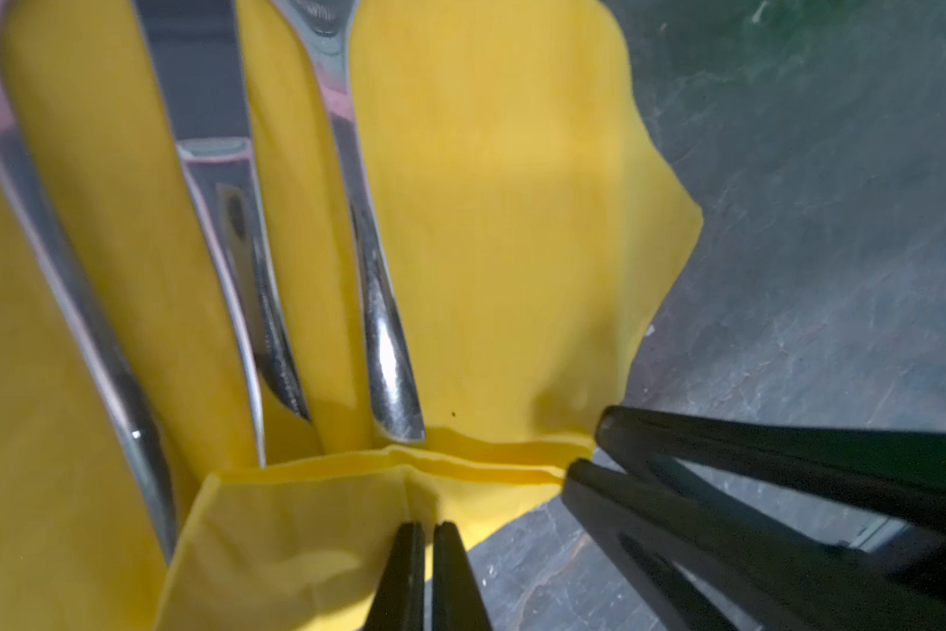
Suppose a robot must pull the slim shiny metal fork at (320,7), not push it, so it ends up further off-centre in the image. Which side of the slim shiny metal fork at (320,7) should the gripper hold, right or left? Left.
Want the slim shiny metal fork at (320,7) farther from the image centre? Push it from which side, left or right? Right.
